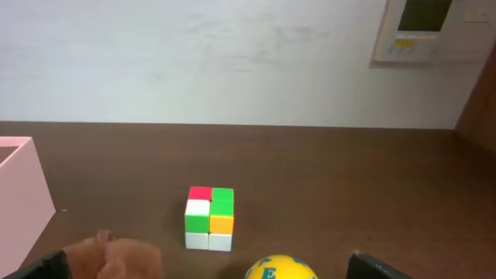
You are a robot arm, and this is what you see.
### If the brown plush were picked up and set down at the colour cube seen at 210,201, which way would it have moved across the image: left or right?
right

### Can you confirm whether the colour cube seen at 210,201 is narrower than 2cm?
no

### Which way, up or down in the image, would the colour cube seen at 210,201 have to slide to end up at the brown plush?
down

